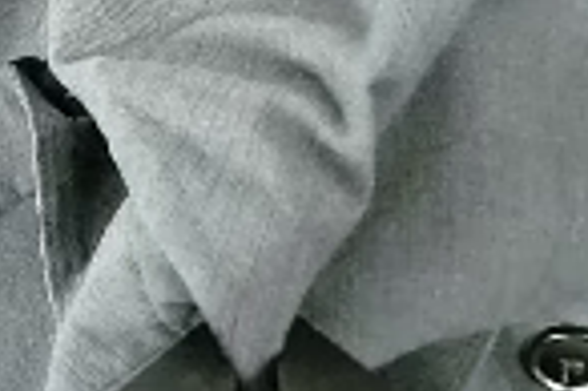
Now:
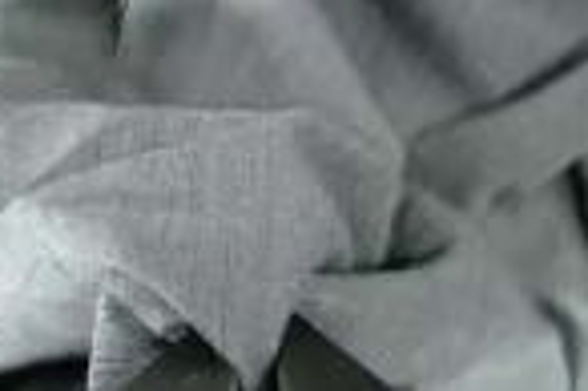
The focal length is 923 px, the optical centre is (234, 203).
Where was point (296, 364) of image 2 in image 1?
on the gripper
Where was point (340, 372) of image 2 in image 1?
on the gripper
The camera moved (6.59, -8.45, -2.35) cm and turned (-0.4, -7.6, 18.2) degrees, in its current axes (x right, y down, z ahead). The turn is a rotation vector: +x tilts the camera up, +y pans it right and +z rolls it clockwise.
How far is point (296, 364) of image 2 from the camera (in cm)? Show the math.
Match in image 1: it moves with the camera, so can't triangulate
Estimated depth ≈ 13.5 cm
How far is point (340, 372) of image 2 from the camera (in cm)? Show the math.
Match in image 1: it moves with the camera, so can't triangulate
Estimated depth ≈ 13.1 cm
